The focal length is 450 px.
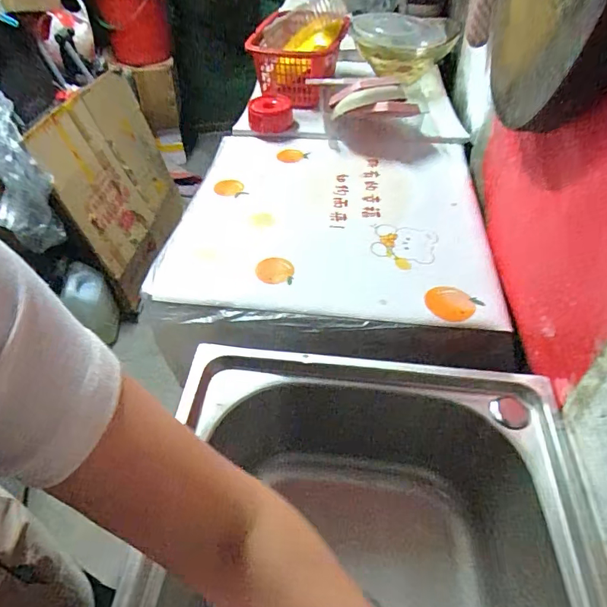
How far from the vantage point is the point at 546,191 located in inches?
21.13

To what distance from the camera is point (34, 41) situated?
147.5 centimetres

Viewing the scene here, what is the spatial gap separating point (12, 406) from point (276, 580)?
6.51 inches

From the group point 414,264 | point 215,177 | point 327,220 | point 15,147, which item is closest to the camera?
point 414,264

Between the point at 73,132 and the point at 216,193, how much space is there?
1.007m

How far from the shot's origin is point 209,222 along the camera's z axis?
0.732 meters

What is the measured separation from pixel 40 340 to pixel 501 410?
17.72 inches

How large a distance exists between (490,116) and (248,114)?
0.471 meters

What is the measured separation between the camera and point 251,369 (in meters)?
0.518

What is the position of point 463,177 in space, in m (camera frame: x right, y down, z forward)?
(0.287, -0.226, 0.820)

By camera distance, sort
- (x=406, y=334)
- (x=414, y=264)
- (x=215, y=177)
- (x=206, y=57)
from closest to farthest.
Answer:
(x=406, y=334) → (x=414, y=264) → (x=215, y=177) → (x=206, y=57)

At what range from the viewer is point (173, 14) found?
178.2cm

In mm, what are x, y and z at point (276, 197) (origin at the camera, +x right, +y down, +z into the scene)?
(-48, -183, 781)

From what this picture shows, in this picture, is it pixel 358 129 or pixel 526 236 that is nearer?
pixel 526 236

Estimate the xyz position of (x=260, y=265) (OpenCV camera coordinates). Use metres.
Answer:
(-0.063, -0.056, 0.664)

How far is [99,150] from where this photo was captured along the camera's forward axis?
1.554 meters

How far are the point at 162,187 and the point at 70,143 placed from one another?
428mm

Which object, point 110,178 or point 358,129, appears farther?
point 110,178

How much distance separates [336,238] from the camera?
714mm

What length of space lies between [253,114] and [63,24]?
0.988 meters

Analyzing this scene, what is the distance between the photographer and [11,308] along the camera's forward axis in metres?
0.189

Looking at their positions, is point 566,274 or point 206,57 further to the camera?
point 206,57

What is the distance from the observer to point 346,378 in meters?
0.511
